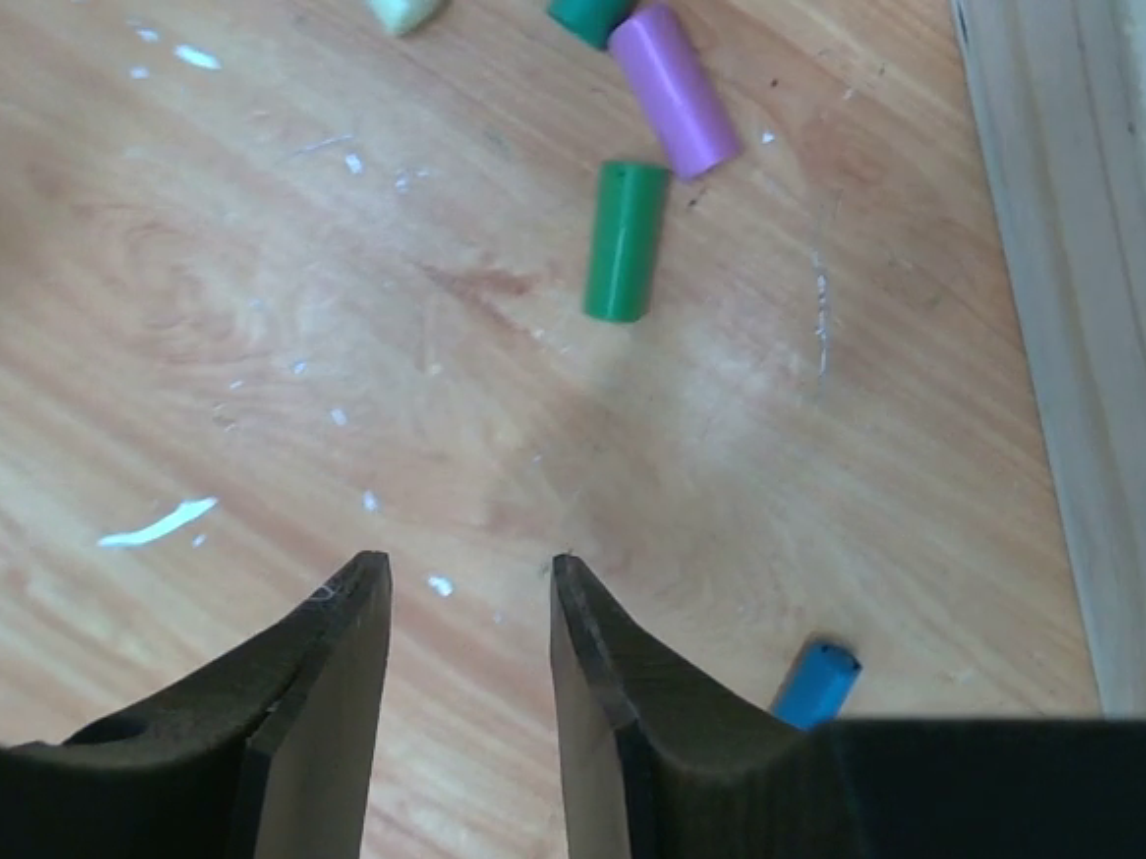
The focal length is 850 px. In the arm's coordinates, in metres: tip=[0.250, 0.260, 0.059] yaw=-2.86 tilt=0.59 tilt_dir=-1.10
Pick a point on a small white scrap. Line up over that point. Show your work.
Small white scrap: pixel (189, 510)
Where the gripper would land: (503, 496)
Gap right in the image: about -0.076 m
Gap up in the image: about -0.008 m
Image right, in the arm's axes = (cos(yaw), sin(yaw)) = (cos(-2.86), sin(-2.86)) = (-0.961, -0.278)
Image up, in the arm's axes = (-sin(yaw), cos(yaw)) = (0.278, -0.961)
Move = gap right * image right + gap up * image up = -0.076 * (-0.961, -0.278) + (-0.008) * (0.278, -0.961) = (0.071, 0.029) m
Goal = tip + move = (0.250, 0.260) + (0.071, 0.029) = (0.321, 0.289) m
Distance to move = sqrt(0.071^2 + 0.029^2) = 0.077 m
Lined up to begin with (within 0.02 m)? 0.077 >= 0.02, so no
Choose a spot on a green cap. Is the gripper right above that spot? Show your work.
Green cap: pixel (630, 181)
Where the gripper would land: (503, 496)
Gap right in the image: about 0.025 m
Gap up in the image: about 0.067 m
Image right, in the arm's axes = (cos(yaw), sin(yaw)) = (cos(-2.86), sin(-2.86)) = (-0.961, -0.278)
Image up, in the arm's axes = (-sin(yaw), cos(yaw)) = (0.278, -0.961)
Move = gap right * image right + gap up * image up = 0.025 * (-0.961, -0.278) + 0.067 * (0.278, -0.961) = (-0.005, -0.071) m
Goal = tip + move = (0.250, 0.260) + (-0.005, -0.071) = (0.245, 0.189) m
Distance to move = sqrt((-0.005)^2 + (-0.071)^2) = 0.071 m
Lined up (within 0.02 m)? 0.071 >= 0.02, so no
